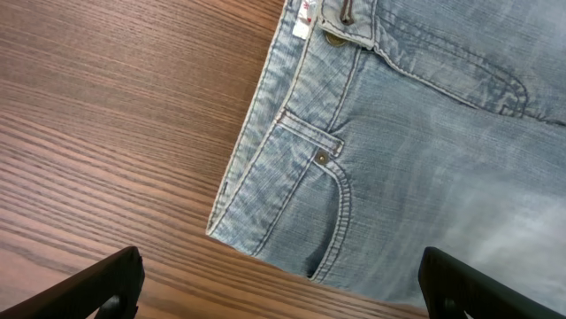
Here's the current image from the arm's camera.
lens-to-point at <473, 87> distance (cm) = 22.1
point-to-point distance the point at <502, 112>–the point at <200, 42> (cm) = 24.2
estimated 3D distance, the point at <287, 304> to the point at <106, 147> (cm) = 21.3
viewer distance to the point at <200, 42> (cm) = 20.7
